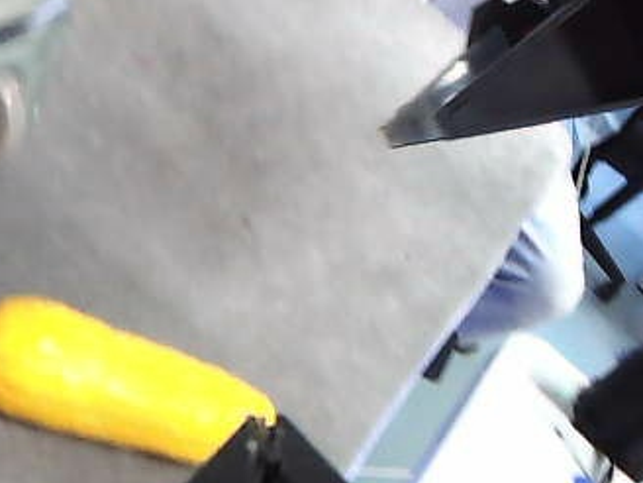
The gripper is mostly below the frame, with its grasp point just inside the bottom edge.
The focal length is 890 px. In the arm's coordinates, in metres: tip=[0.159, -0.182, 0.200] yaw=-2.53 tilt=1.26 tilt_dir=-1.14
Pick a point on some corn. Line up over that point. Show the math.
Corn: pixel (116, 383)
Going straight down, the gripper lands: below the image
Offset right in the image ≈ 0.021 m
Offset up in the image ≈ 0.147 m
Image right, in the arm's axes = (cos(yaw), sin(yaw)) = (cos(-2.53), sin(-2.53)) = (-0.819, -0.574)
Image up, in the arm's axes = (-sin(yaw), cos(yaw)) = (0.574, -0.819)
Move = offset right × image right + offset up × image up = 0.021 × (-0.819, -0.574) + 0.147 × (0.574, -0.819) = (0.067, -0.132) m
Goal = tip + move = (0.159, -0.182) + (0.067, -0.132) = (0.226, -0.314) m
Length of the move = √(0.067² + (-0.132)²) = 0.148 m
Lined up before the move (within 0.02 m)? 0.148 ≥ 0.02, so no
